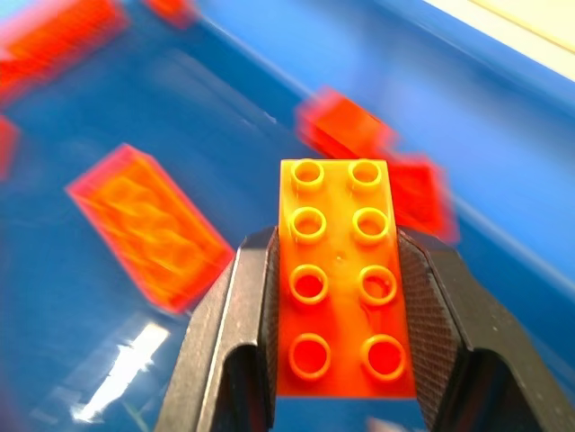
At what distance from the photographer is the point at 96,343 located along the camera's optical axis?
0.15 meters

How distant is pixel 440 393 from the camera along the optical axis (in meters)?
0.06

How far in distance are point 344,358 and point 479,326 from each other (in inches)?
1.20

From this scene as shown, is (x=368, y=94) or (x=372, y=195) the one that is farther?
(x=368, y=94)

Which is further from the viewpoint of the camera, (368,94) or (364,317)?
(368,94)

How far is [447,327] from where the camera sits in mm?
61

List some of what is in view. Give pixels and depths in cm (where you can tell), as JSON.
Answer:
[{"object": "blue bin", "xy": [118, 369]}, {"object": "orange brick", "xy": [341, 287], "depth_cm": 8.6}]

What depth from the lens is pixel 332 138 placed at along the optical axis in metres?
0.16

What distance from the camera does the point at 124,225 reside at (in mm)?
157

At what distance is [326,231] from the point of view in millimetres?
93

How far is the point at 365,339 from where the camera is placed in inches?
3.14

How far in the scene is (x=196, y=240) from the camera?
0.15 metres

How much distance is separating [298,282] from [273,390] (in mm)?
25

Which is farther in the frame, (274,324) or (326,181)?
(326,181)

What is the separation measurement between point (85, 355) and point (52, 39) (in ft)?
0.68

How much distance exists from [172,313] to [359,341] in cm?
9.7

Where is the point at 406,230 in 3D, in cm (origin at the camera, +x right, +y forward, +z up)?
(3.2, 9.1, -0.4)

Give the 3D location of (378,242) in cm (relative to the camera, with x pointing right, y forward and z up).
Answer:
(2.4, 8.9, -0.7)
